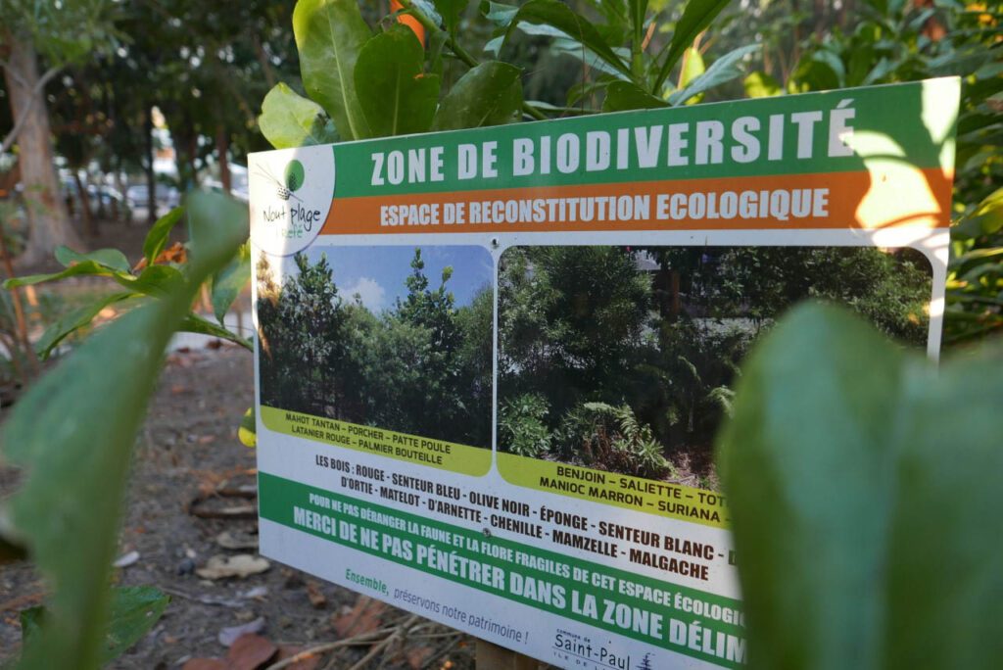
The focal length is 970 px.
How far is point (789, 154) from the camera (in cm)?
59.6
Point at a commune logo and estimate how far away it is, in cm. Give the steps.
Pixel: (290, 197)
Edges: (272, 254), (306, 147)
Span in pixels = √((306 − 272)² + (254 − 147)²) = 112 px
Actual span ≈ 9.5 cm
Depth = focal length × actual span ÷ span in pixels = 970 × 9.5 ÷ 112 = 82.3 cm
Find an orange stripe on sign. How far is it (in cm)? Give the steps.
Pixel: (662, 207)
Edges: (326, 221), (948, 197)
Span in pixels = √((948 − 326)² + (221 − 197)²) = 622 px
Actual span ≈ 40.2 cm
Depth = focal length × actual span ÷ span in pixels = 970 × 40.2 ÷ 622 = 62.7 cm
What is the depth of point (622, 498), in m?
0.67
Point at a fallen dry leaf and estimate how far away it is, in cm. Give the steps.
Pixel: (233, 567)
Edges: (195, 571), (269, 562)
Span in pixels = √((269 − 195)² + (571 − 562)²) = 75 px
Actual span ≈ 9.5 cm
Depth = focal length × actual span ÷ span in pixels = 970 × 9.5 ÷ 75 = 122.9 cm
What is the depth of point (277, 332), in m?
0.84
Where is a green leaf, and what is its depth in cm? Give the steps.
Pixel: (395, 84)
Edges: (387, 30), (403, 133)
Span in pixels = √((403 − 387)² + (133 − 30)²) = 104 px
Actual span ≈ 8.3 cm
Depth = focal length × actual span ÷ span in pixels = 970 × 8.3 ÷ 104 = 77.4 cm
